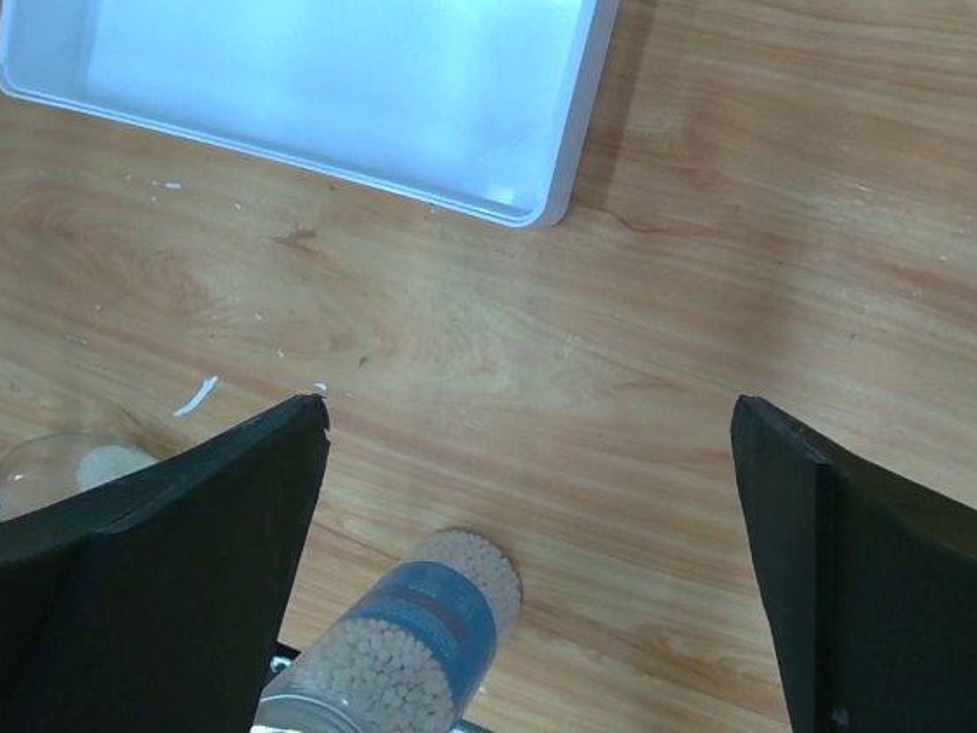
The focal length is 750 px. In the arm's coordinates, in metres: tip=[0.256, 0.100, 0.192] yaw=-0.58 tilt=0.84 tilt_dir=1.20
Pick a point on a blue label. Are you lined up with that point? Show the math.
Blue label: pixel (423, 598)
Spot straight below the gripper: (635, 339)
Gap right in the picture: about -0.071 m
Gap up in the picture: about -0.093 m
Picture right, in the arm's axes = (cos(yaw), sin(yaw)) = (cos(-0.58), sin(-0.58)) = (0.836, -0.548)
Picture up, in the arm's axes = (-sin(yaw), cos(yaw)) = (0.548, 0.836)
Move = gap right * picture right + gap up * picture up = -0.071 * (0.836, -0.548) + (-0.093) * (0.548, 0.836) = (-0.110, -0.039) m
Goal = tip + move = (0.256, 0.100) + (-0.110, -0.039) = (0.146, 0.061) m
Length of the move = sqrt((-0.110)^2 + (-0.039)^2) = 0.117 m
Lined up (within 0.02 m)? 0.117 >= 0.02, so no
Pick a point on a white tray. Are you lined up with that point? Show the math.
White tray: pixel (361, 47)
Spot straight below the gripper: (635, 339)
Gap right in the picture: about -0.125 m
Gap up in the picture: about 0.131 m
Picture right, in the arm's axes = (cos(yaw), sin(yaw)) = (cos(-0.58), sin(-0.58)) = (0.836, -0.548)
Picture up, in the arm's axes = (-sin(yaw), cos(yaw)) = (0.548, 0.836)
Move = gap right * picture right + gap up * picture up = -0.125 * (0.836, -0.548) + 0.131 * (0.548, 0.836) = (-0.033, 0.178) m
Goal = tip + move = (0.256, 0.100) + (-0.033, 0.178) = (0.223, 0.278) m
Length of the move = sqrt((-0.033)^2 + 0.178^2) = 0.181 m
Lined up (within 0.02 m)? 0.181 >= 0.02, so no
